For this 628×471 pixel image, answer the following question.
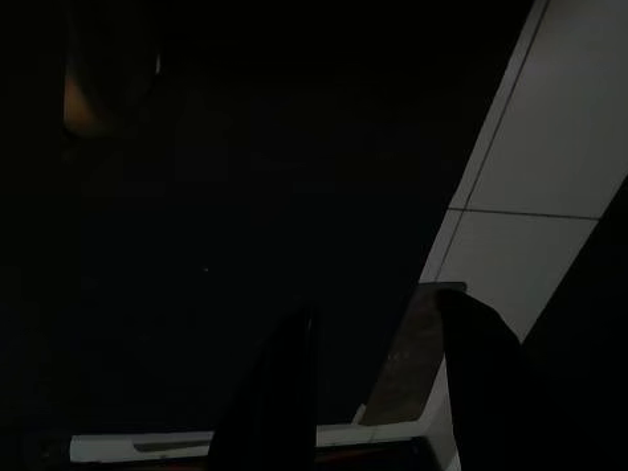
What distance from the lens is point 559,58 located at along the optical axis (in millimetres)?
592

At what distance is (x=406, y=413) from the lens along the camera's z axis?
94.5 cm

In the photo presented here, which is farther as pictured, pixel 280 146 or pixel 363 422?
pixel 363 422

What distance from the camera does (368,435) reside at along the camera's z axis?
0.969m

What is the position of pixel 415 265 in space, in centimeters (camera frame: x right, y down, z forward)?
(14.0, 4.0, 73.5)

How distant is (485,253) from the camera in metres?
0.747

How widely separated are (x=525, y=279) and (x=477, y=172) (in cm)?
22.8

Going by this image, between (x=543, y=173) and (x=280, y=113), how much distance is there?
0.356 m

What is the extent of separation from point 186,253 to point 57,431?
41.0cm

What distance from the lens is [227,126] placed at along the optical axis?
1.854ft

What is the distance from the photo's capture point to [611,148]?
0.679 meters

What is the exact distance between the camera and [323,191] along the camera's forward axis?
24.93 inches

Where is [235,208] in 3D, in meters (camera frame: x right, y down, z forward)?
(-0.091, -0.032, 0.623)

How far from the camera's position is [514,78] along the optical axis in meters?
0.595

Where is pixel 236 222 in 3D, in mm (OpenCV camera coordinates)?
(-91, -16, 636)

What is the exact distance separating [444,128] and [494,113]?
2.44 inches

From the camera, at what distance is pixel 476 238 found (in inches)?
28.62

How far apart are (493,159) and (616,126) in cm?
16.6

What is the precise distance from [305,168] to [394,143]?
0.106m

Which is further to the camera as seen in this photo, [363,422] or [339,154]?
[363,422]
